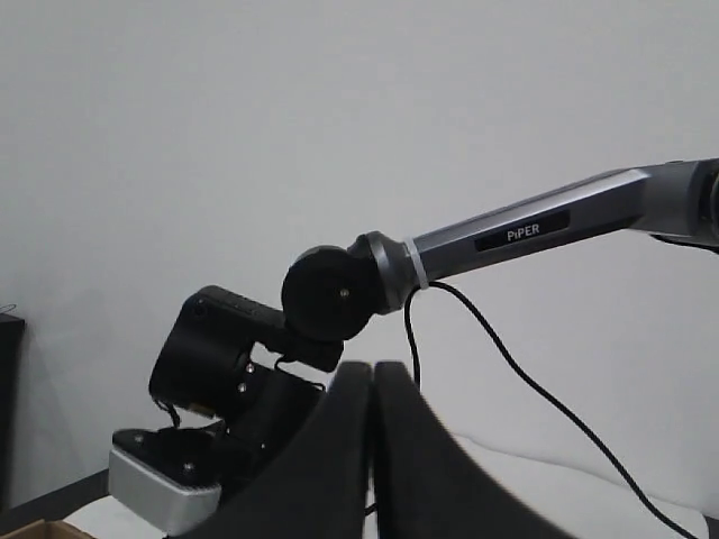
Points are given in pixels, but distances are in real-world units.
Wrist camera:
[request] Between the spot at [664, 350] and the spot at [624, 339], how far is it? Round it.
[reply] 5 centimeters
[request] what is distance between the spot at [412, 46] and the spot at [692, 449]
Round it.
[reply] 64 centimeters
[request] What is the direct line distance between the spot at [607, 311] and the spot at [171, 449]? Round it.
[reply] 60 centimeters
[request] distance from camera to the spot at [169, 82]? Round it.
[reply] 104 centimeters
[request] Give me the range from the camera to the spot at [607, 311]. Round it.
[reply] 73 centimeters
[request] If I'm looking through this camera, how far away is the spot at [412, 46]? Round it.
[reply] 78 centimeters
